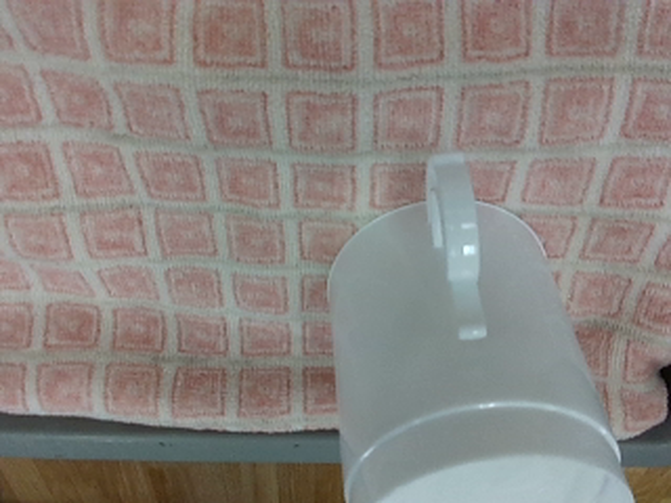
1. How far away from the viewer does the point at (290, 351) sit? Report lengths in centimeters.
The depth is 23.1 cm.
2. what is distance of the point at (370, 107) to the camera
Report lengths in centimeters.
It's roughly 16.5 cm from the lens.
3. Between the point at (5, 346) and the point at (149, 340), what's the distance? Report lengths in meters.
Around 0.048 m, point to point.
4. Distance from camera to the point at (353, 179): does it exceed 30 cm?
No
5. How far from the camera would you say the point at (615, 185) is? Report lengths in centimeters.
The depth is 18.5 cm.
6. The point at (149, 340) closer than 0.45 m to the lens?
Yes
